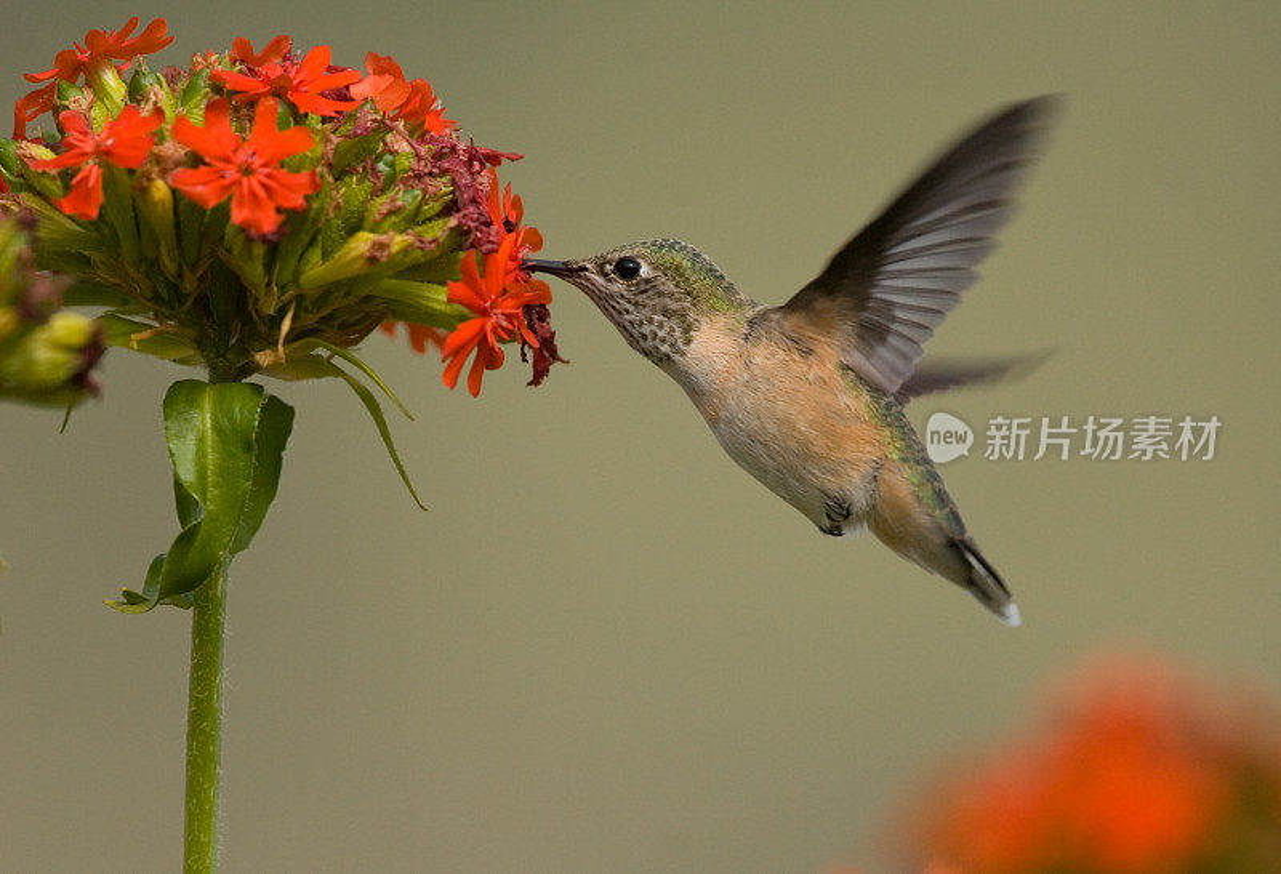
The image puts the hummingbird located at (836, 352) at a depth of 32 cm.
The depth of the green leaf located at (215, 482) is 25 cm.
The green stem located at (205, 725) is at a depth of 25 cm.
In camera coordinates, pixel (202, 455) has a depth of 25 cm.
